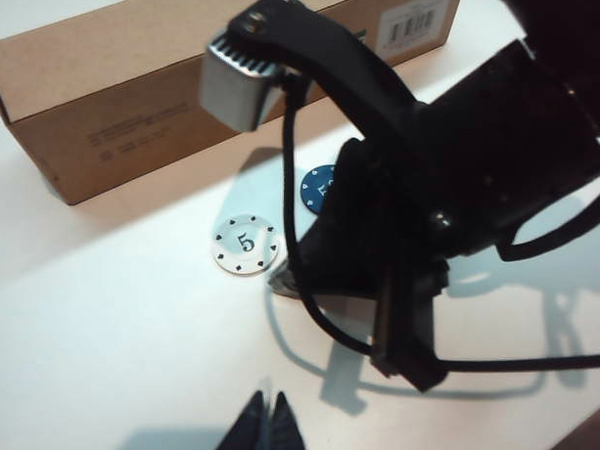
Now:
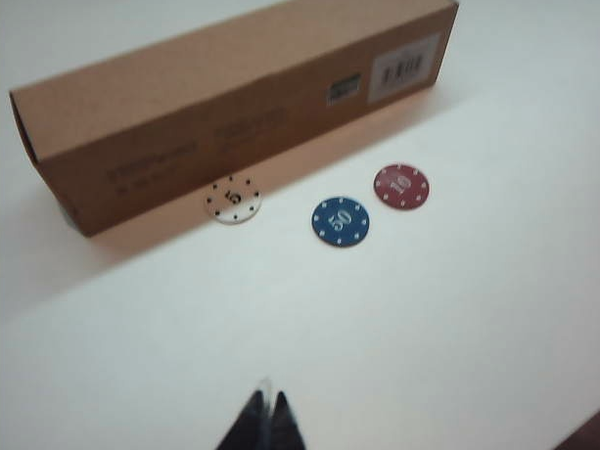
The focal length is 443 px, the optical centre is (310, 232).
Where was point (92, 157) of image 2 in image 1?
[71, 119]
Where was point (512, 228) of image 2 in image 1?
hidden
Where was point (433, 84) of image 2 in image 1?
[443, 44]
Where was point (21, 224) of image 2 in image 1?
[0, 191]
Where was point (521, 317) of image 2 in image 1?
[532, 295]
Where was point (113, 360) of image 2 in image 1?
[99, 336]
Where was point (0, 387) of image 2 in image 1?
out of view
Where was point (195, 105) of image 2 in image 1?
[184, 61]
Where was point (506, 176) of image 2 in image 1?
hidden
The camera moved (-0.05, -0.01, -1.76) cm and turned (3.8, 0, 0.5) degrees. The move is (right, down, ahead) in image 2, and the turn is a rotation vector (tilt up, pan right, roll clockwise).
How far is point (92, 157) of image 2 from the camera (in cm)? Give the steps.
In image 1: (71, 119)
Lens distortion: small
Without the rotation = (71, 119) rotated by (-3.8, 0, -0.5) degrees = (74, 152)
Disparity in x = 74 - 92 = -18 px
Pixels from centre = 74 - 310 = -236 px
Depth = (focal length * move right - pixels from centre * move ahead) / disparity = (443 * (-0.05) - (-236) * (-1.76)) / (-18) = (-22.15 - 415.36) / (-18) = -437.51 / (-18) = 24.3 cm
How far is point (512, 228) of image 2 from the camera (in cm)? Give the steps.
In image 1: hidden, so can't triangulate
Depth by eye: about 29.7 cm
